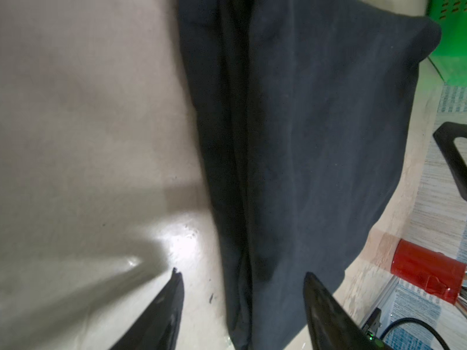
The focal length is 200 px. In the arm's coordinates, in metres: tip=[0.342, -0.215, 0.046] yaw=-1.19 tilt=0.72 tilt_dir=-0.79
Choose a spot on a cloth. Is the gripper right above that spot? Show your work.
Cloth: at (255, 67)
Going straight down, the gripper lands at: (208, 249)
Gap right in the picture: about 0.005 m
Gap up in the picture: about 0.090 m
Picture right, in the arm's axes = (cos(yaw), sin(yaw)) = (cos(-1.19), sin(-1.19)) = (0.372, -0.928)
Picture up, in the arm's axes = (-sin(yaw), cos(yaw)) = (0.928, 0.372)
Move = gap right * picture right + gap up * picture up = 0.005 * (0.372, -0.928) + 0.090 * (0.928, 0.372) = (0.085, 0.029) m
Target = tip + move = (0.342, -0.215) + (0.085, 0.029) = (0.427, -0.186) m
Distance to move = sqrt(0.085^2 + 0.029^2) = 0.090 m
Lined up (within 0.02 m)? 0.090 >= 0.02, so no
